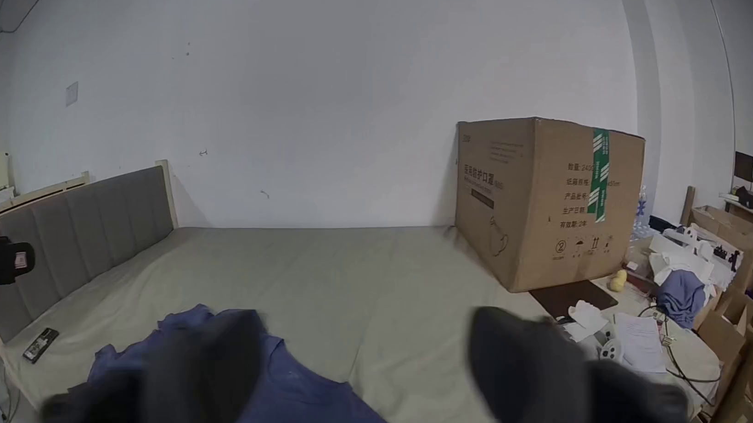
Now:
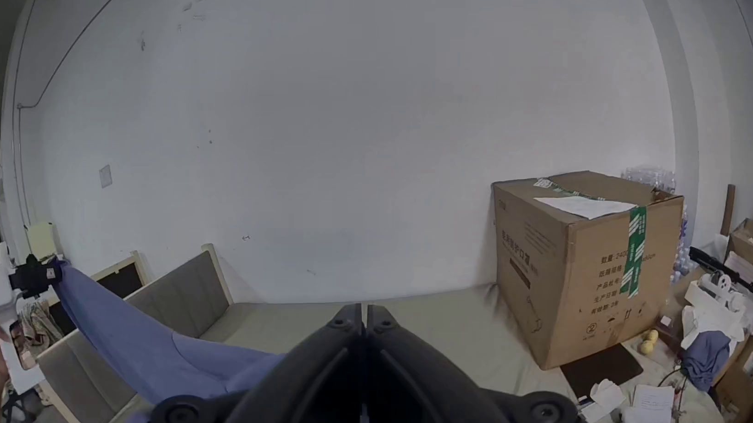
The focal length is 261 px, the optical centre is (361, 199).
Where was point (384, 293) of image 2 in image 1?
[339, 223]
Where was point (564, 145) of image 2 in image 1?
[529, 102]
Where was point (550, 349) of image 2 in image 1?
[519, 264]
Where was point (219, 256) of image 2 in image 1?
[172, 174]
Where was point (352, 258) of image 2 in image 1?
[310, 180]
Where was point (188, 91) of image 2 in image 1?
[176, 6]
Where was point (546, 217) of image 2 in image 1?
[512, 124]
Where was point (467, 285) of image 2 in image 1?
[425, 224]
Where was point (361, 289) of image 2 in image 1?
[315, 217]
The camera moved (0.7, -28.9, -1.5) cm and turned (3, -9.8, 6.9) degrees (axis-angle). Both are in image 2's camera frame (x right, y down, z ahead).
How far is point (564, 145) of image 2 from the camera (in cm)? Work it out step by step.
Same point in image 1: (529, 102)
Lens distortion: too large to triangulate
Depth by eye ≈ 96.7 cm
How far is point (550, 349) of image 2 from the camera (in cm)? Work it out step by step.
Same point in image 1: (519, 264)
Lens distortion: too large to triangulate
Depth by eye ≈ 55.1 cm
